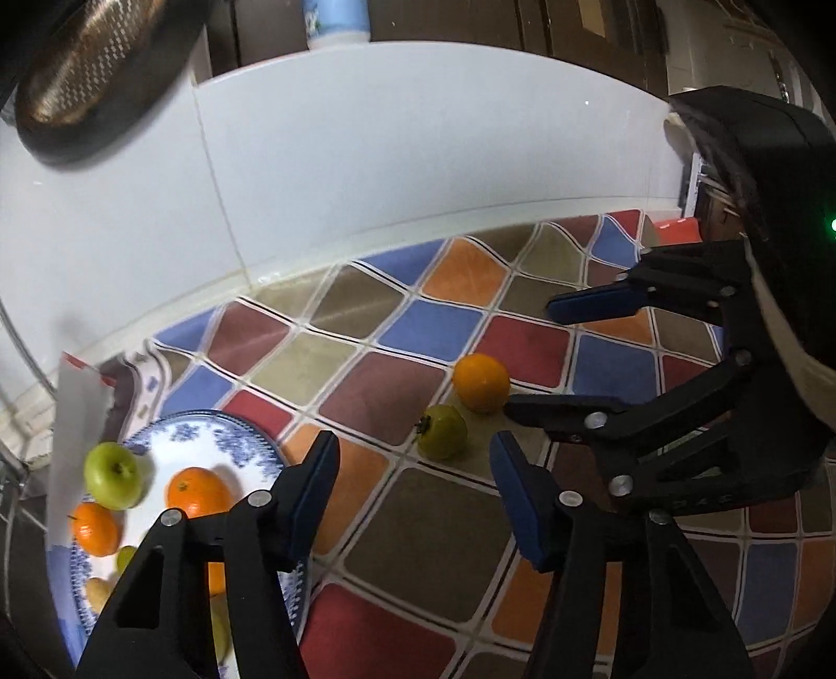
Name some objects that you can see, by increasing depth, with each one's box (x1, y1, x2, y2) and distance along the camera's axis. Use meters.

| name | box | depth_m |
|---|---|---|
| orange fruit | [207, 562, 226, 597] | 0.106 |
| orange fruit | [166, 467, 234, 518] | 0.129 |
| small green fruit | [416, 404, 468, 461] | 0.162 |
| blue and white plate | [69, 410, 310, 679] | 0.171 |
| orange fruit | [452, 353, 510, 414] | 0.181 |

